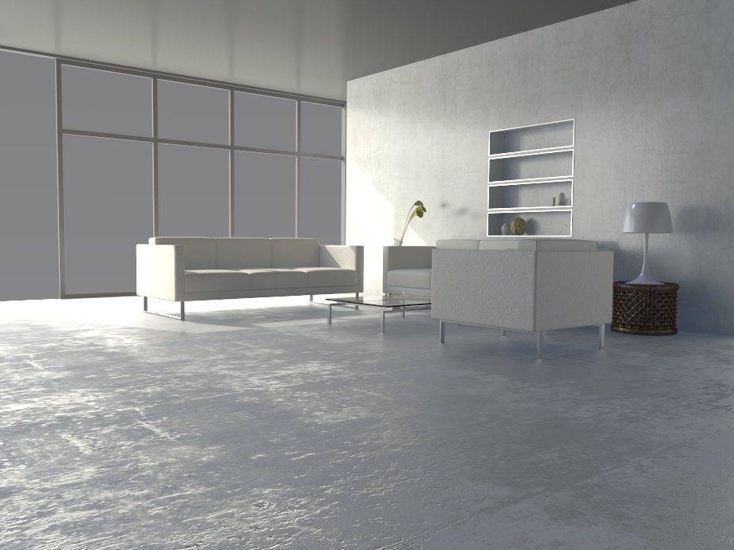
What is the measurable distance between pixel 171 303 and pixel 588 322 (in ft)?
14.2

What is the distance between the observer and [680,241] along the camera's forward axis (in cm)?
525

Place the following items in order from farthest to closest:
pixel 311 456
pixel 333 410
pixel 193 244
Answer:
pixel 193 244 > pixel 333 410 > pixel 311 456

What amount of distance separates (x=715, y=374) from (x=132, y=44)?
5821 millimetres

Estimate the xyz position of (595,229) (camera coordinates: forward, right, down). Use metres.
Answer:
(5.80, 1.87, -0.37)

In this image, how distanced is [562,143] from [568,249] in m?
2.50

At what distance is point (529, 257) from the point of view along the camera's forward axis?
3.83m

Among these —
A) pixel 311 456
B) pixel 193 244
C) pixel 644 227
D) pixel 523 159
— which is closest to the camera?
pixel 311 456

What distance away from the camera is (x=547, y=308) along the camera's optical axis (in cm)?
388

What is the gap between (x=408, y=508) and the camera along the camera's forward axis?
170 cm

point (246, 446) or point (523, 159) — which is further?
point (523, 159)

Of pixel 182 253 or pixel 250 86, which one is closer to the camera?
pixel 182 253

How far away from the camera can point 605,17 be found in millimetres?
5686

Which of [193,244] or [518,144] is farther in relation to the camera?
[518,144]

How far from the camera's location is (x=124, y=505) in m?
1.69

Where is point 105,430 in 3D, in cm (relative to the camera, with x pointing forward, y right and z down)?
(235, -87, 52)

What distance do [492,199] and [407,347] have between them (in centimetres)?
286

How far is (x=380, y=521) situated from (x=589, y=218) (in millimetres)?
4712

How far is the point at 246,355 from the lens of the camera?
3.89 metres

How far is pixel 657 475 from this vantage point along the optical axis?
6.42 ft

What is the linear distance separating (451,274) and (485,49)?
128 inches

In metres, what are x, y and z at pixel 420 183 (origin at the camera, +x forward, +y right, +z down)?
(7.40, 0.55, -0.95)

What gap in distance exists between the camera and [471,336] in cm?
476
